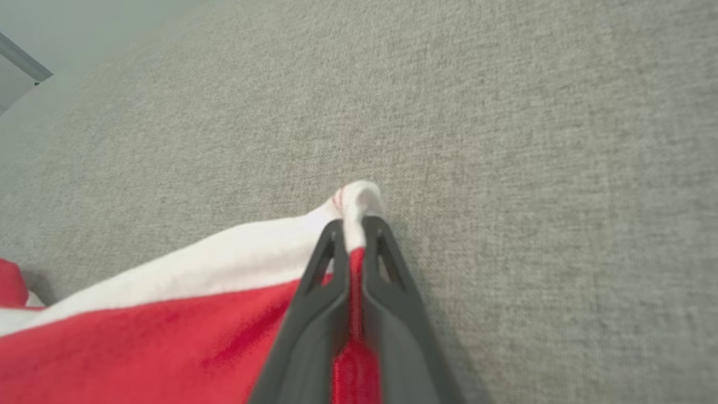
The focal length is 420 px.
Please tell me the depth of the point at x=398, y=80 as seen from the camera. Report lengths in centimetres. 15 centimetres from the camera.
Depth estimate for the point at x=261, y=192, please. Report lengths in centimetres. 15 centimetres or so.
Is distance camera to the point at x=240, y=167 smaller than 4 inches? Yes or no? no
